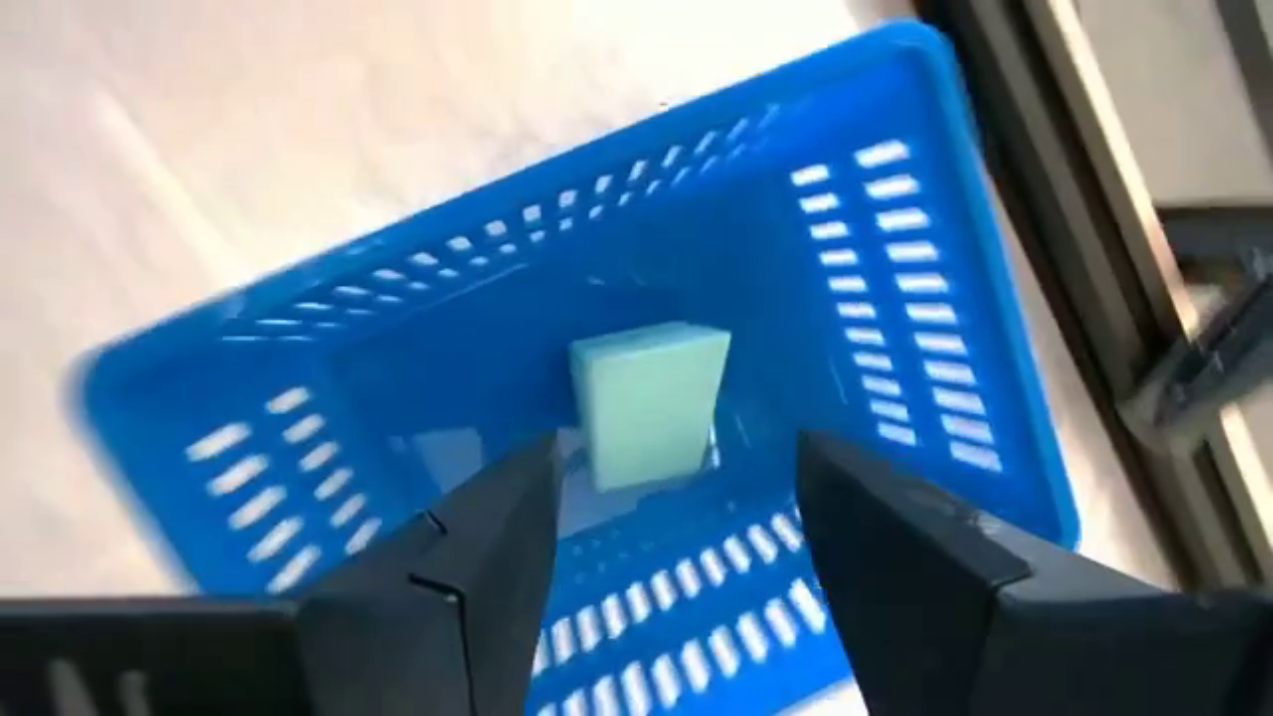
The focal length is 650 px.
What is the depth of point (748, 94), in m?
0.112
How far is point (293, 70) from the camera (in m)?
0.156
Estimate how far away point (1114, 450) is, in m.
0.208
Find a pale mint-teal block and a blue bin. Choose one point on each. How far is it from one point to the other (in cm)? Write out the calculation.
Pale mint-teal block: pixel (647, 370), depth ≈ 14.8 cm
Blue bin: pixel (776, 217), depth ≈ 17.3 cm
Gap in the image plane ≈ 5.3 cm
Depth gap = 17.3 − 14.8 = 2.5 cm
Total distance = √(gap in the image plane² + depth gap²) = √(5.3² + 2.5²) = 5.9 cm
